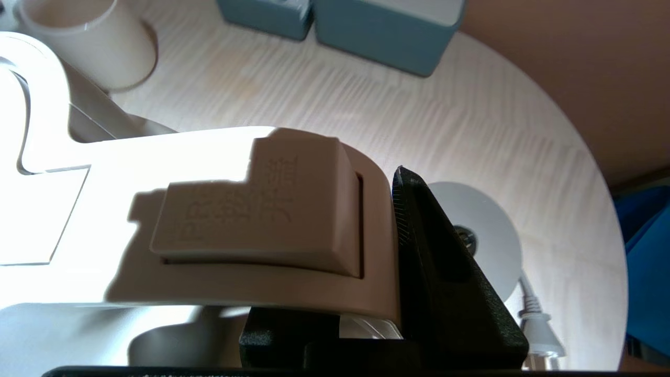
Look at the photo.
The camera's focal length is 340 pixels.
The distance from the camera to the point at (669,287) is 55.3 centimeters.
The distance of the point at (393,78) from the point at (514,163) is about 17.6 centimeters.
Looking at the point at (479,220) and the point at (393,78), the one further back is the point at (393,78).
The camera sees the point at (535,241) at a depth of 36.3 centimeters.
